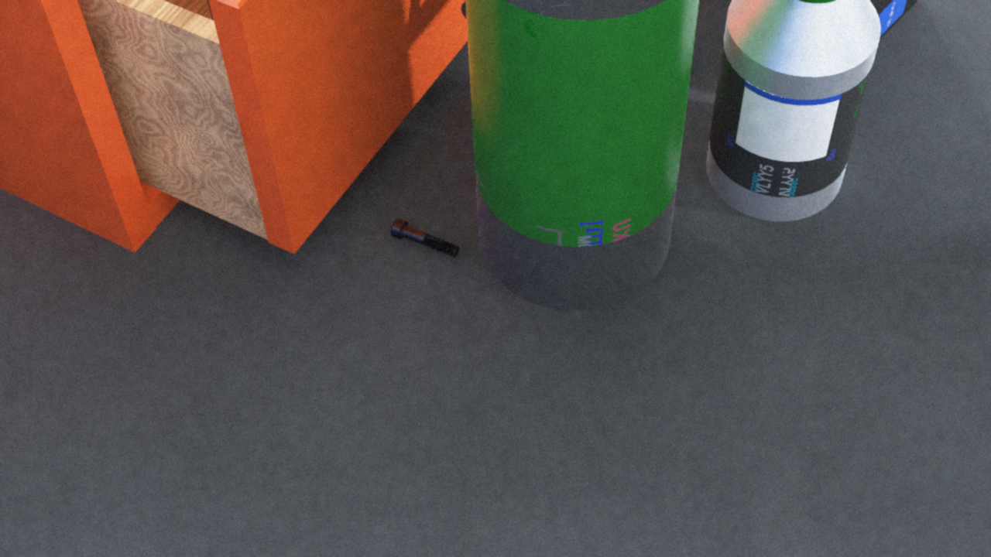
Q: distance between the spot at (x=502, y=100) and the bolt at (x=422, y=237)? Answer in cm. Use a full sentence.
The segment joining the spot at (x=502, y=100) and the bolt at (x=422, y=237) has a length of 10.6 centimetres.
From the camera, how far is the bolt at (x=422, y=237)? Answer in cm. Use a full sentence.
The bolt at (x=422, y=237) appears at a camera distance of 56.3 centimetres.
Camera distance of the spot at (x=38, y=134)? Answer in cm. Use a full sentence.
Judging by eye, the spot at (x=38, y=134) is 53.6 centimetres from the camera.
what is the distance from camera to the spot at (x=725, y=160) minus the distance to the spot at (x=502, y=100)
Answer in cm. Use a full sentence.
Depth-wise, the spot at (x=725, y=160) exceeds the spot at (x=502, y=100) by 9.1 centimetres.
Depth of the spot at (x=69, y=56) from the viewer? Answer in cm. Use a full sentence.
The camera's distance to the spot at (x=69, y=56) comes out to 48.6 centimetres.
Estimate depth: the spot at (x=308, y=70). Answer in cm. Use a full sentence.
The estimated depth of the spot at (x=308, y=70) from the camera is 50.1 centimetres.
